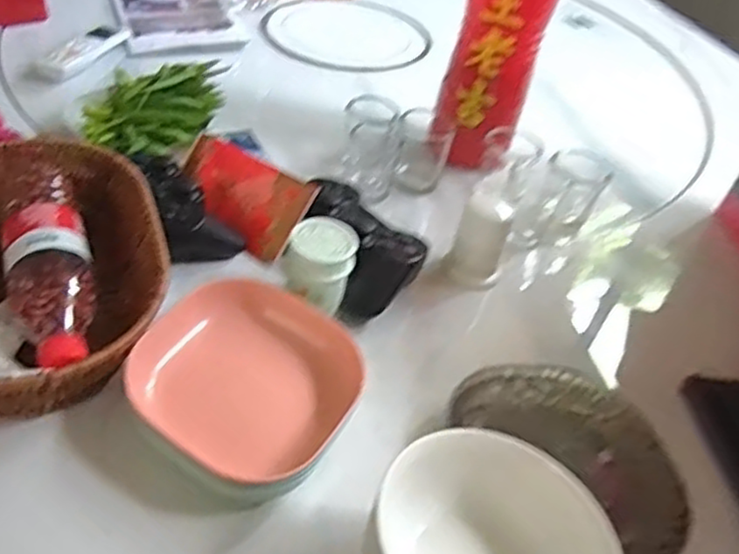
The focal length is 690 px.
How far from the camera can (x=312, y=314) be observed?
50.5 centimetres

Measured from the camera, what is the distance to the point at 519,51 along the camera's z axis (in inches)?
27.59

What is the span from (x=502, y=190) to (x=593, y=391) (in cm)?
24.0

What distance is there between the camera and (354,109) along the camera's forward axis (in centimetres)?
73.7

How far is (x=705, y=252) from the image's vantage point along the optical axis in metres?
0.748

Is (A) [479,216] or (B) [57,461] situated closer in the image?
(B) [57,461]

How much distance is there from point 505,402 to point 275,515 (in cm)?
18.4

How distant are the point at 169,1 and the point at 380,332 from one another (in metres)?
0.735

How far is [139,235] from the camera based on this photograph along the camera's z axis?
534 millimetres

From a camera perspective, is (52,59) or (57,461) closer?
(57,461)

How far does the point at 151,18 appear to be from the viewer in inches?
38.15

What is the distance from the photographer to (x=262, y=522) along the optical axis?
0.440 metres

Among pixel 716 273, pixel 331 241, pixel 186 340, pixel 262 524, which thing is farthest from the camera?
pixel 716 273

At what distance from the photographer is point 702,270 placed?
2.390ft

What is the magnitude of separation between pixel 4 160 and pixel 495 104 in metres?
0.488

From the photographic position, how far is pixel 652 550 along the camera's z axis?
46.6cm

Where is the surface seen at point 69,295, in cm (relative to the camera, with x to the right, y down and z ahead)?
(-22.2, 1.4, 48.1)

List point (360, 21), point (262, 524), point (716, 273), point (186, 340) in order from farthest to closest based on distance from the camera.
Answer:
point (360, 21), point (716, 273), point (186, 340), point (262, 524)

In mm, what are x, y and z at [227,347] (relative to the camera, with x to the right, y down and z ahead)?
(-104, 50, 492)

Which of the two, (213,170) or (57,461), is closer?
(57,461)

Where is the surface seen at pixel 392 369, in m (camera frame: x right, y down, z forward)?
(0.012, 0.070, 0.563)

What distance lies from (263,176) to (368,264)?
0.133m

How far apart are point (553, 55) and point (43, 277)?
98.2 centimetres
